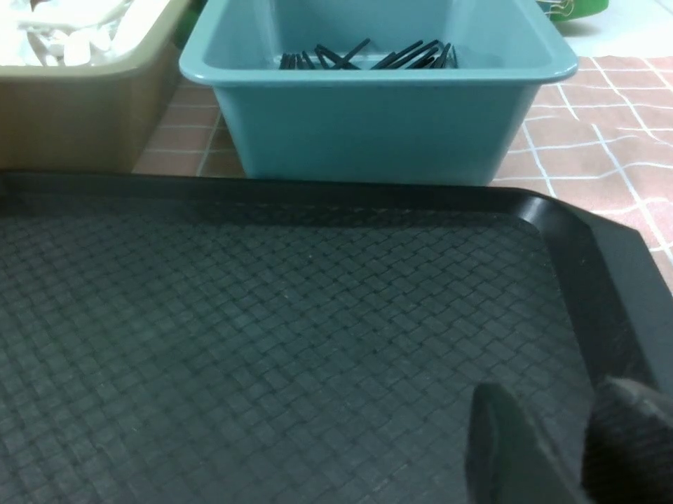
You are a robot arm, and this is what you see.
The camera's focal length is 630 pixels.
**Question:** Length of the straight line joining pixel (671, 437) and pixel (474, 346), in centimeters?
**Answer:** About 23.9 cm apart.

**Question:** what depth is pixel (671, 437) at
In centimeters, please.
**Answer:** Around 8.9 cm.

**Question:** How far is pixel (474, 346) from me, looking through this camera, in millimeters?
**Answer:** I'd estimate 326 mm.

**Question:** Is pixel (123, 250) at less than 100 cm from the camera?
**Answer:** Yep

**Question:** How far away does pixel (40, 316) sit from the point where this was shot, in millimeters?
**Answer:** 342 mm, roughly.

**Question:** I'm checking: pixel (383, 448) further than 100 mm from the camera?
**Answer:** Yep

